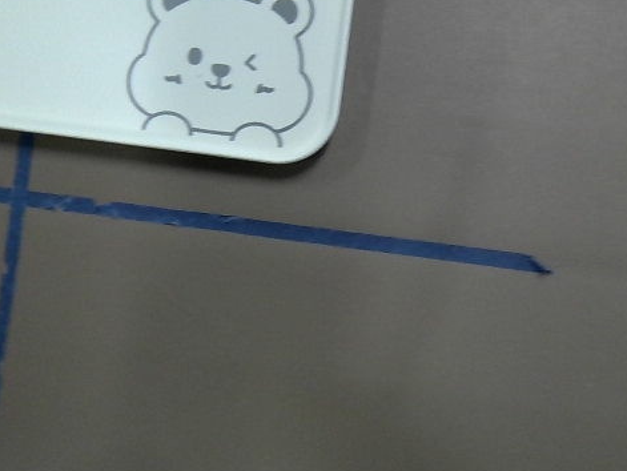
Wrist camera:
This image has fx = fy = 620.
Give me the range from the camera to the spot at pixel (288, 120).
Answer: 36.8 cm
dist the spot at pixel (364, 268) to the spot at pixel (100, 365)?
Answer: 17.0 cm
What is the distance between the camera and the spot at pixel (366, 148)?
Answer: 36.4 cm
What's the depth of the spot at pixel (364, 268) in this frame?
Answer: 36.0 cm
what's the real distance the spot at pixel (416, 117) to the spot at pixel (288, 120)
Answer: 7.5 cm
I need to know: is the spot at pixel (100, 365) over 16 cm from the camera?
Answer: yes
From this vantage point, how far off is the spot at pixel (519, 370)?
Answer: 34.5 cm
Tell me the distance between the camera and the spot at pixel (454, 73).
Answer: 36.0 cm
